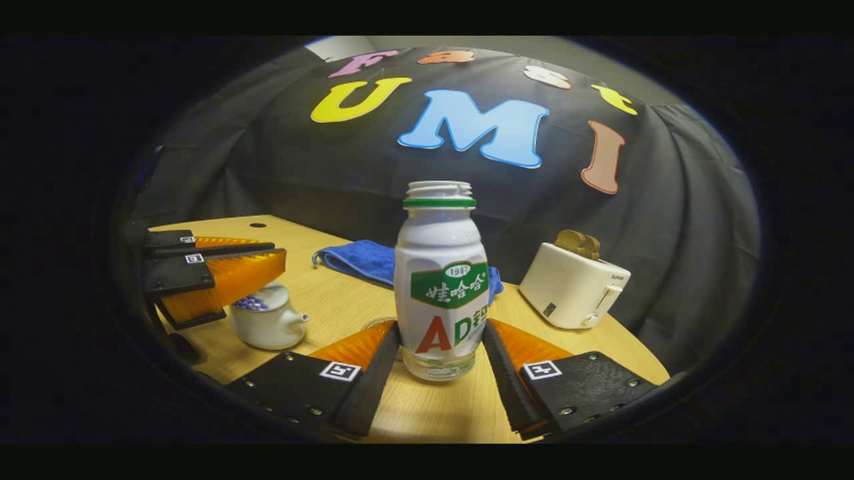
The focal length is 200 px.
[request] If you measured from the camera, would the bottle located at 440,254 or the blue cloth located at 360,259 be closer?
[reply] bottle
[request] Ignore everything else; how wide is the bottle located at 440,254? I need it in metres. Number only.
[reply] 0.054
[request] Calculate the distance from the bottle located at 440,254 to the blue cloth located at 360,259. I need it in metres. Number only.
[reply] 0.293
